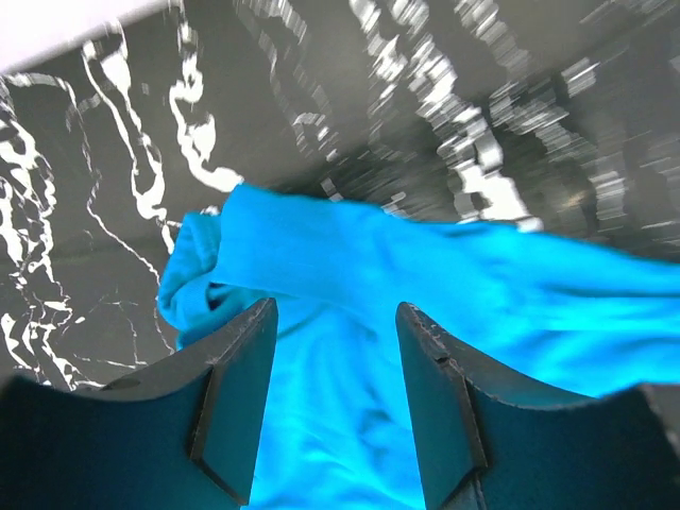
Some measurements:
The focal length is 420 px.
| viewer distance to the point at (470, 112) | 24.1 centimeters. |
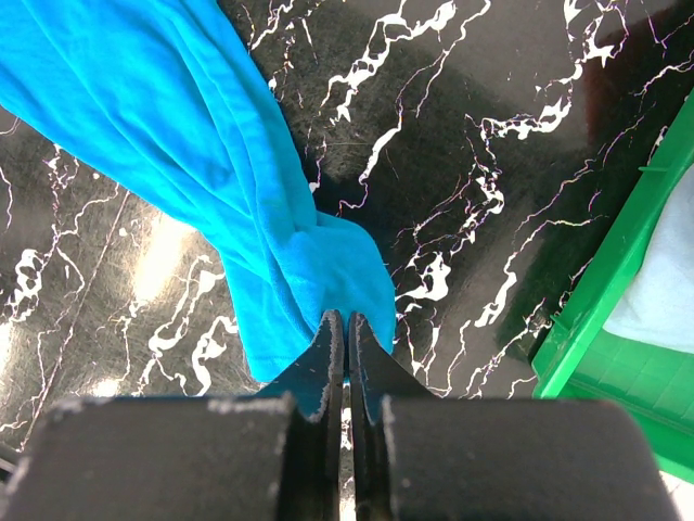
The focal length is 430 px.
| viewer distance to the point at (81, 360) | 38.4 centimeters. |
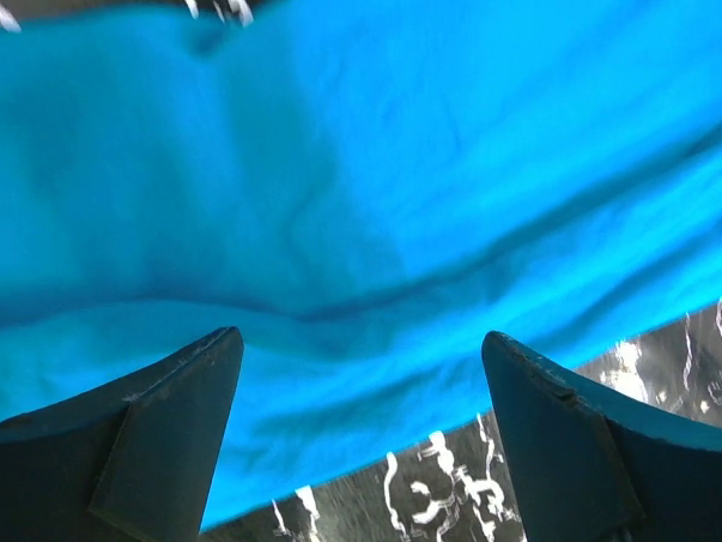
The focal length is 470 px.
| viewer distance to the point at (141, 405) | 8.5 centimeters. |
